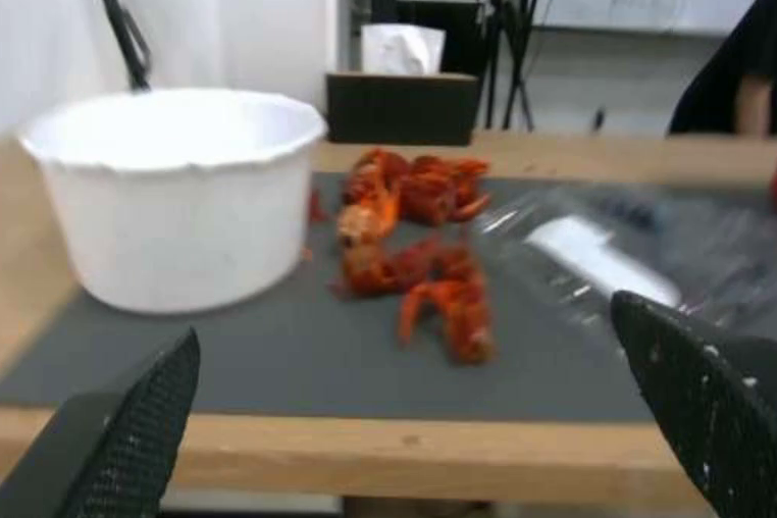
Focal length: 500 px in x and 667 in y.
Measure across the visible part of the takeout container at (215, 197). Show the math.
Actual size ≈ 18.5 cm
Opposite edges: (55, 210), (308, 190)
Size in pixels = √((308 - 55)² + (210 - 190)²) = 254 px
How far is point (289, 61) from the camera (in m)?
0.814
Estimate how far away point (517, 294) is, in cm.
40.1
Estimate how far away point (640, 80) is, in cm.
293.0
